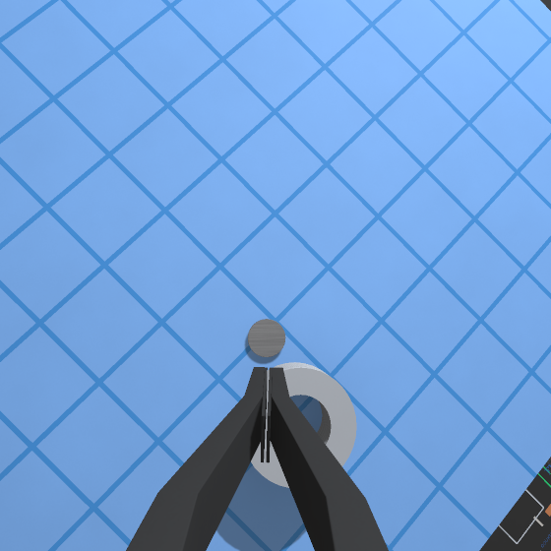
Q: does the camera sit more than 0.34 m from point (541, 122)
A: no
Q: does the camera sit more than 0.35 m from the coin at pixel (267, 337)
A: no
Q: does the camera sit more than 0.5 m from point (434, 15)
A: no
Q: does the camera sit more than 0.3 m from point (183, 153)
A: no
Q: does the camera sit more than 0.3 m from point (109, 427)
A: no
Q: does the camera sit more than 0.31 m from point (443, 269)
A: no
